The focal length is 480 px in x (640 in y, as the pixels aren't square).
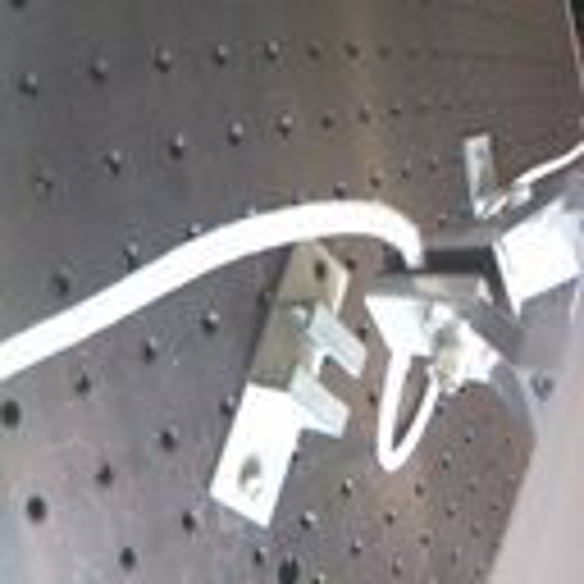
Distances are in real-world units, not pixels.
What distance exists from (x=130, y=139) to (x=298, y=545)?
0.14m

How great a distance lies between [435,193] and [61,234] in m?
0.20

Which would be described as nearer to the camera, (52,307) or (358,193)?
(52,307)

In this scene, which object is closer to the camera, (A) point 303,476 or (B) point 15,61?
(B) point 15,61

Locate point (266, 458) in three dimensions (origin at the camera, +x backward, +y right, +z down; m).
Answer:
(-0.189, -0.008, 0.051)

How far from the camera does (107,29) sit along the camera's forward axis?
158 millimetres

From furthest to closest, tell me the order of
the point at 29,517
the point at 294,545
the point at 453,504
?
the point at 453,504 > the point at 294,545 > the point at 29,517

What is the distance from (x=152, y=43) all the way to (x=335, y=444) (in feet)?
0.49

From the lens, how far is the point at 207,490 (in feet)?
0.57

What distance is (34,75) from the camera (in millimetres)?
143

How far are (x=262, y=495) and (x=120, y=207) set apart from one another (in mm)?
100

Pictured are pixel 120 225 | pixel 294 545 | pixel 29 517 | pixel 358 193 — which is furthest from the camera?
pixel 358 193

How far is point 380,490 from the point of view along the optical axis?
0.23m

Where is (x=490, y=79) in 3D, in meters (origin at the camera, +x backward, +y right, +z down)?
(-0.313, 0.146, -0.114)

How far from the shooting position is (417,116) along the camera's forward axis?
259mm

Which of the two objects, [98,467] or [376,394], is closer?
[98,467]

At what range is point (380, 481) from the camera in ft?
0.76

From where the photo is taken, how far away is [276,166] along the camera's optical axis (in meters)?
0.20

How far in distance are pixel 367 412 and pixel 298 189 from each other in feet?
0.28

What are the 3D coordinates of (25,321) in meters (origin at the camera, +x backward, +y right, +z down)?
(-0.139, -0.085, 0.007)

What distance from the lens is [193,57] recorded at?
17.9 centimetres

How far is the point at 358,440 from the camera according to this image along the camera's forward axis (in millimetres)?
222

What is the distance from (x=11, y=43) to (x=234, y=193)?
9.5cm
